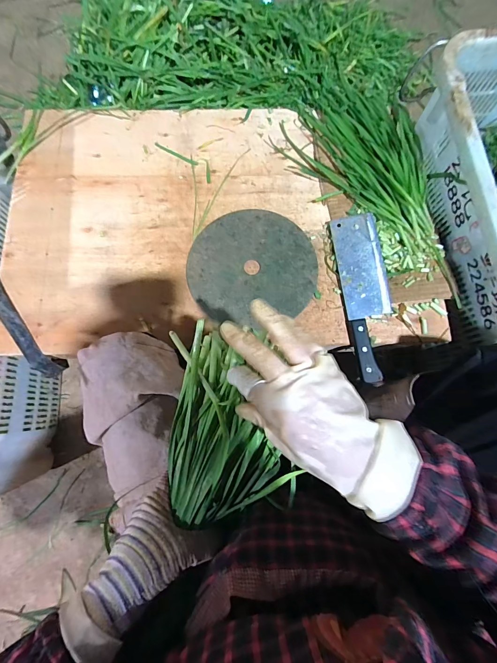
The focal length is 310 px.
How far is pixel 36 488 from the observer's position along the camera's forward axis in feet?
2.131

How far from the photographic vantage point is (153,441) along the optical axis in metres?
0.370

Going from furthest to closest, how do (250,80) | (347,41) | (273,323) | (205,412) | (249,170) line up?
(347,41) → (250,80) → (249,170) → (205,412) → (273,323)

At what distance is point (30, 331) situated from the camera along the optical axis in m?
0.476

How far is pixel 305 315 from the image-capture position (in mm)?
493

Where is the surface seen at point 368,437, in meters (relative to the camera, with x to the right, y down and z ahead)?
(0.095, 0.084, 0.244)

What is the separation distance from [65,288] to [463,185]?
661 mm

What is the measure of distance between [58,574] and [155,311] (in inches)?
22.45

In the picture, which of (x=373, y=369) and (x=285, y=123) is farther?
(x=285, y=123)

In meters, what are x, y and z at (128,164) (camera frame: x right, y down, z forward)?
(-0.212, -0.295, 0.544)

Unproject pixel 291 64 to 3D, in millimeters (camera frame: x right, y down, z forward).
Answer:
(98, -610, 703)

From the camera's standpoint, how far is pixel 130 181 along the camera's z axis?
1.765ft

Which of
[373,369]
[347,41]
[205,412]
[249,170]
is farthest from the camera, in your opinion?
[347,41]

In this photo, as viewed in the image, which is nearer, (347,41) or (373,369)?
(373,369)

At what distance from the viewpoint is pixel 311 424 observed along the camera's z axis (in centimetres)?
24.0

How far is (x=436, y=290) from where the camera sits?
0.493m

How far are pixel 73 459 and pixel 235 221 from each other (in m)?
0.604

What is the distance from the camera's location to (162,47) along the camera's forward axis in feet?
1.790

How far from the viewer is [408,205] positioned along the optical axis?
1.628 ft

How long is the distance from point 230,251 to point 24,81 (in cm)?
87.2

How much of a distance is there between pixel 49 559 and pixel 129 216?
68.6 centimetres

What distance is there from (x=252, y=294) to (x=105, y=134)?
397mm
